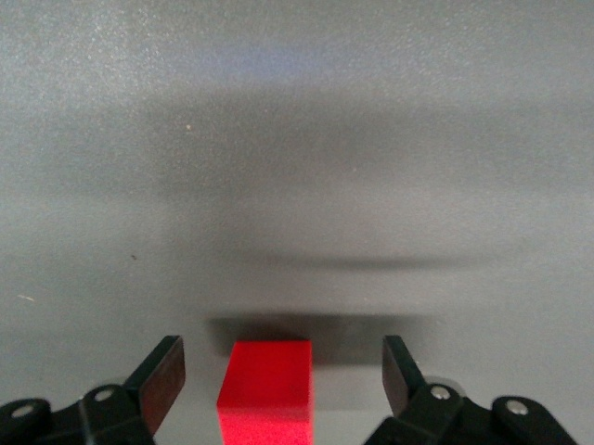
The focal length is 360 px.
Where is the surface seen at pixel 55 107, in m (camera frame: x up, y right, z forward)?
(0.043, -0.089, 0.130)

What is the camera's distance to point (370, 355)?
164mm

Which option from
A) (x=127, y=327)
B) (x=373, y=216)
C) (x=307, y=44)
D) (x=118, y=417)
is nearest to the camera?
(x=118, y=417)

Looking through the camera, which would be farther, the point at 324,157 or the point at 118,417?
the point at 324,157

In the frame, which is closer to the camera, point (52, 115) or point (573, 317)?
point (52, 115)

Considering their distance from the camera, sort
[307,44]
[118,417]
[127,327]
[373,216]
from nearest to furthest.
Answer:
[118,417], [307,44], [373,216], [127,327]

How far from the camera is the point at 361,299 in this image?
0.505 ft

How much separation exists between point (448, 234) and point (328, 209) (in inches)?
1.94

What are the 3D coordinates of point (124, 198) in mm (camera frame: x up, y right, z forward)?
(10, -69, 141)

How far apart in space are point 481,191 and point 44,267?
18.3cm

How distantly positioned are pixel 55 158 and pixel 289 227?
0.094 meters

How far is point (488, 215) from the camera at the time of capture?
0.456 feet

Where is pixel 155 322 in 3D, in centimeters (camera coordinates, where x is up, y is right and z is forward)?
(-4.4, -6.5, 16.2)

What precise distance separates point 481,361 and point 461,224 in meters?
0.070

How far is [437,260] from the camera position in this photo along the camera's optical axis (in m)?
0.146

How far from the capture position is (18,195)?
14.2 centimetres

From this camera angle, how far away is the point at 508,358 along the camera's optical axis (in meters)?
0.163

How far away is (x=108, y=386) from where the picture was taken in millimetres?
110

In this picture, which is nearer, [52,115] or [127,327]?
[52,115]

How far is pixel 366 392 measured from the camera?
172 mm

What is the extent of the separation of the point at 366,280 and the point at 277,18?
104 mm

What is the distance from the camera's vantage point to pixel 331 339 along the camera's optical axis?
0.162 metres
